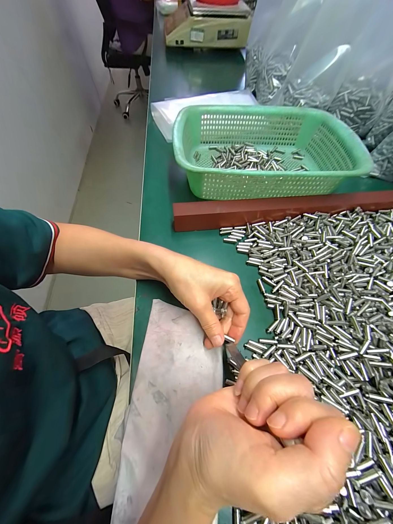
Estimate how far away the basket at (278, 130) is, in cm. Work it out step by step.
Edge pixels: (173, 154), (370, 154)
True size ≈ 35.8 cm
Size in the image = 370 - 173 = 197 px
Focal length ≈ 190 px
Distance from the camera = focal length * true size / size in the image = 190 * 35.8 / 197 = 34.5 cm
